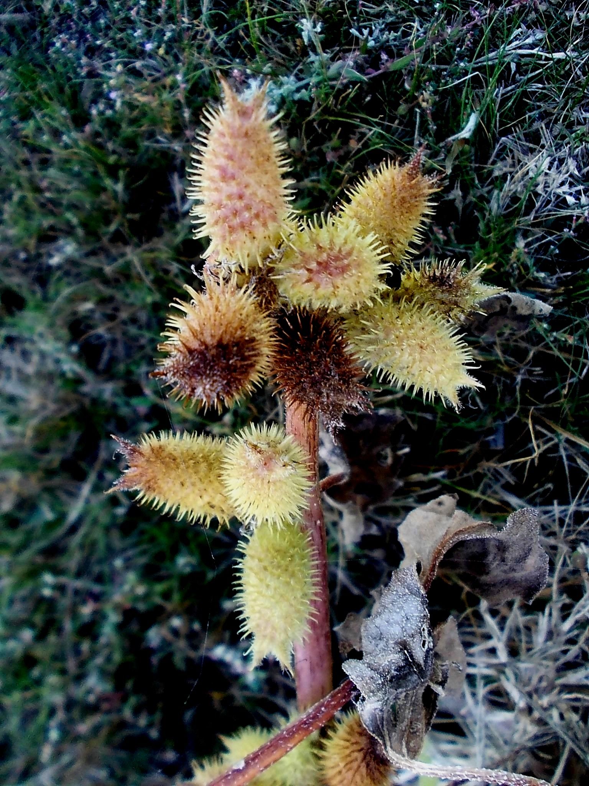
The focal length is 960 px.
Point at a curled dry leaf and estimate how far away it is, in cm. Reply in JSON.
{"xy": [398, 666], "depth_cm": 16.9}
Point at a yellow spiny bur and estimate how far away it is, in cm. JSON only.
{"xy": [240, 182], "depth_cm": 13.6}
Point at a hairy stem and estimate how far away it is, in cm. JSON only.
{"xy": [320, 619], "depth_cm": 18.2}
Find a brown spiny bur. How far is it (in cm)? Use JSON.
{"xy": [216, 346], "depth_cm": 13.7}
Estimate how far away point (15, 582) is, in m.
0.23
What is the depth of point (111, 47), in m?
0.21
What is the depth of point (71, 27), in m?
0.21
